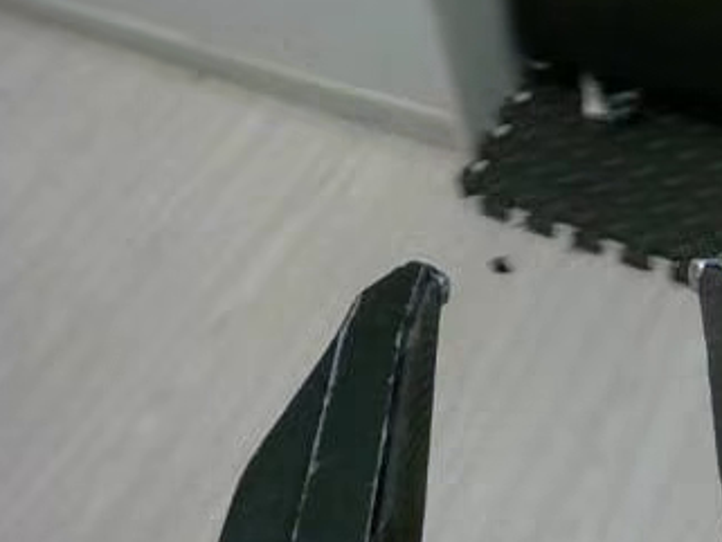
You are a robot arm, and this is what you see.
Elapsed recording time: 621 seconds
**What's the camera's distance to the point at (480, 232)? [centimeters]**
About 95.5 centimeters from the camera.

**What distance is the small dark crumb at (500, 266) from the camera at? [centimeters]**
Depth: 93.1 centimeters.

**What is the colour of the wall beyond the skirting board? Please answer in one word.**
Grey

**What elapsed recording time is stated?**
The stated elapsed recording time is 621 seconds.

**Let me know the depth of the point at (432, 232). [centimeters]**
The point at (432, 232) sits about 97.8 centimeters away.

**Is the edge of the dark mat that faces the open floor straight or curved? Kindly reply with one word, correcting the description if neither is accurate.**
Toothed

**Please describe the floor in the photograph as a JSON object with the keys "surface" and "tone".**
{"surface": "floor", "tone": "light"}

